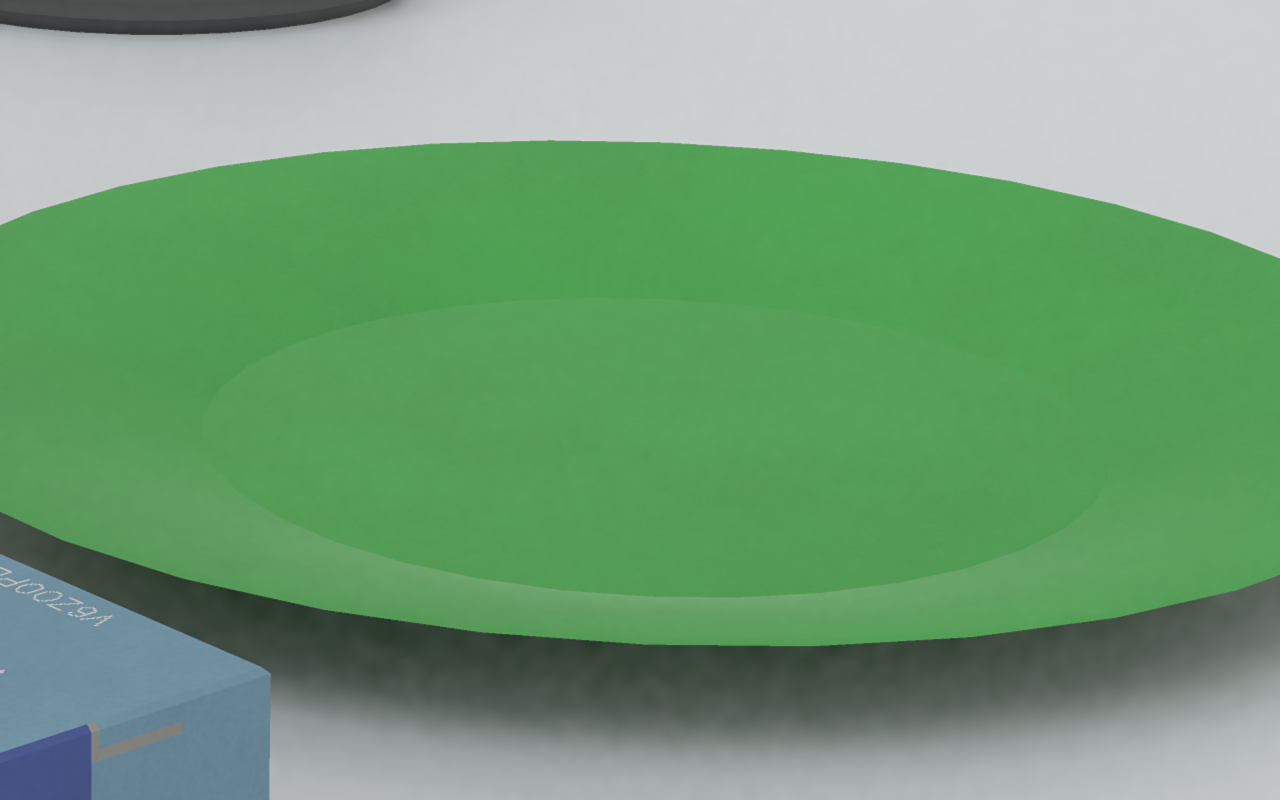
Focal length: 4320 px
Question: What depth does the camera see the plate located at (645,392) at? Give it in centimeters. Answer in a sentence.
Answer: Seen from the camera, the plate located at (645,392) lies at a depth of 67.3 centimetres.

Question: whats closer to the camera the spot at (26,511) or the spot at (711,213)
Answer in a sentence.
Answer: Of the spot at (26,511) and the spot at (711,213), the one in front from the camera's view is the spot at (26,511).

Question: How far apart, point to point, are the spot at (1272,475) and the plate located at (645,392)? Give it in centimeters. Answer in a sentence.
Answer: distance from the spot at (1272,475) to the plate located at (645,392) is roughly 10.4 centimetres

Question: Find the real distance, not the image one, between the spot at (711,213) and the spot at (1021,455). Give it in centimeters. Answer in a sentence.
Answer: The spot at (711,213) and the spot at (1021,455) are 10.8 centimetres apart.

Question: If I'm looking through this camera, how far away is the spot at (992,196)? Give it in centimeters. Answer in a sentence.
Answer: Measured from the camera, the spot at (992,196) is 74.3 centimetres away.

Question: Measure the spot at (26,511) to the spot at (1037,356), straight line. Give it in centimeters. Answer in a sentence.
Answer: Measured in 3D, the distance from the spot at (26,511) to the spot at (1037,356) is 18.9 centimetres.

